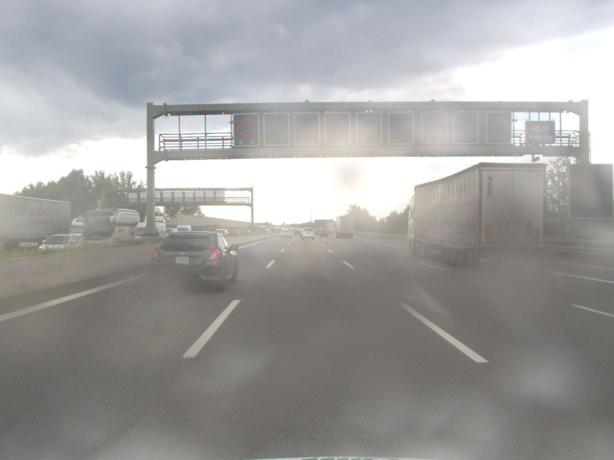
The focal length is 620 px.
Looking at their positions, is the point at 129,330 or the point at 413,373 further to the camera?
the point at 129,330

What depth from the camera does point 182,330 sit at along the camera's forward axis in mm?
9521

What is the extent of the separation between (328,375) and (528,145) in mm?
34235

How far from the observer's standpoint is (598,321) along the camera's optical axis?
10.7 meters

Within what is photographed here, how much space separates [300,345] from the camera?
8.45m

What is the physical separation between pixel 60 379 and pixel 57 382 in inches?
3.6

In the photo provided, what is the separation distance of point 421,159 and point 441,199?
607cm

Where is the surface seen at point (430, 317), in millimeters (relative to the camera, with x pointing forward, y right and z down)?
(11285, 2238, 1511)

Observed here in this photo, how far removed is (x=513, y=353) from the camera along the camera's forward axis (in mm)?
7921

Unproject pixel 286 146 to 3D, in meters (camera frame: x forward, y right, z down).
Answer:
(35.96, -1.15, -4.57)

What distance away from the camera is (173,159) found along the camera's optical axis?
36592 millimetres

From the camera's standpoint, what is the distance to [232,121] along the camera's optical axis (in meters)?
36.0

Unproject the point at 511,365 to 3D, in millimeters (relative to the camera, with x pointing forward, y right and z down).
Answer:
(7283, 2391, 1514)

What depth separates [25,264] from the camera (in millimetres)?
14386

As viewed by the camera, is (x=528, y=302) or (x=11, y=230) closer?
(x=528, y=302)

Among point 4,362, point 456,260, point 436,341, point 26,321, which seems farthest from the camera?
point 456,260

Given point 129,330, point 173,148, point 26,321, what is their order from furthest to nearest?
point 173,148 → point 26,321 → point 129,330

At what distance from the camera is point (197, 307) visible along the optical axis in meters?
12.4

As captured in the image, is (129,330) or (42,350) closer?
(42,350)

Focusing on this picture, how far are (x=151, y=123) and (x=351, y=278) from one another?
20.2 m

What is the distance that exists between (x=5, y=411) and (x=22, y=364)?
1.97 m

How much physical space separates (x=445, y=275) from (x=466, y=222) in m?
4.44

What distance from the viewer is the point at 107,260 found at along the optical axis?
67.0 ft
